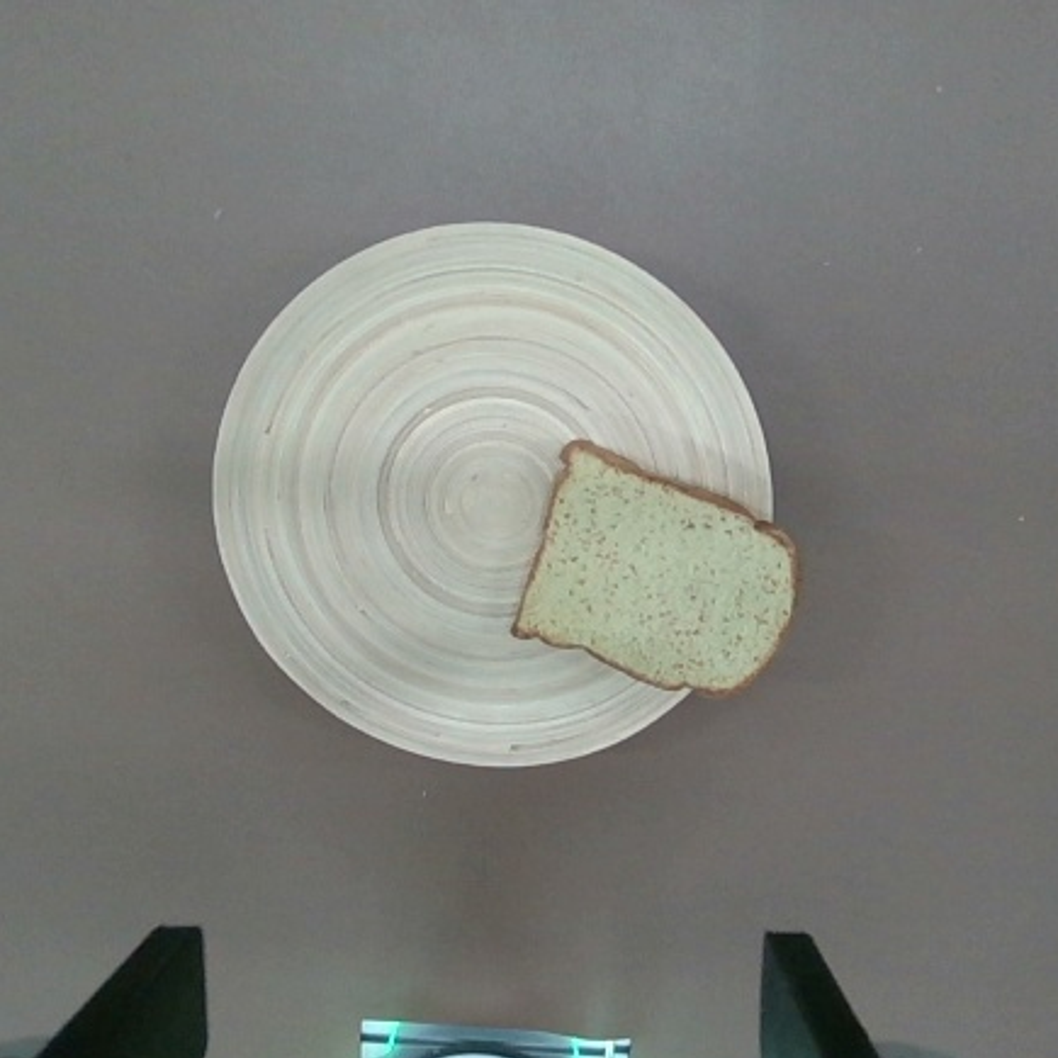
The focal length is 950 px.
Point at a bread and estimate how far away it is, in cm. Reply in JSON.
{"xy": [657, 604], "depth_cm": 51.1}
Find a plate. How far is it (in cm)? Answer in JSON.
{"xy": [400, 507], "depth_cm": 53.1}
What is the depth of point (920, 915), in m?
0.644
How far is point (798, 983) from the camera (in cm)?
13.0
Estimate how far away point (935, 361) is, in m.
0.514
